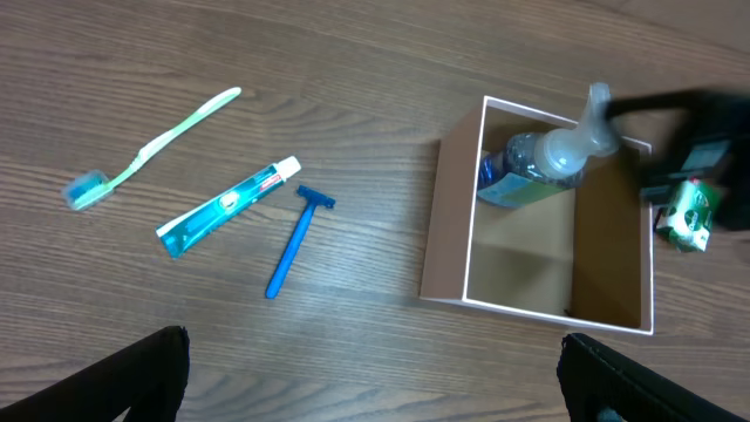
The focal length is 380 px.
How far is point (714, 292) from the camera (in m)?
0.485
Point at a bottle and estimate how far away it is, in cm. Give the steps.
Location: (532, 170)
Opposite edges: (537, 132), (573, 188)
Span in the image = √((573 − 537)² + (188 − 132)²) = 67 px
True span ≈ 6.2 cm
Depth = focal length × true span / span in the image = 380 × 6.2 / 67 = 35.2 cm
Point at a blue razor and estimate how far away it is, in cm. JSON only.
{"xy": [316, 198], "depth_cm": 38.6}
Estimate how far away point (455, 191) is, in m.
0.368
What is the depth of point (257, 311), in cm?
36.2
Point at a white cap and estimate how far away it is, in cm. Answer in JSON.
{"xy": [287, 165], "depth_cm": 37.7}
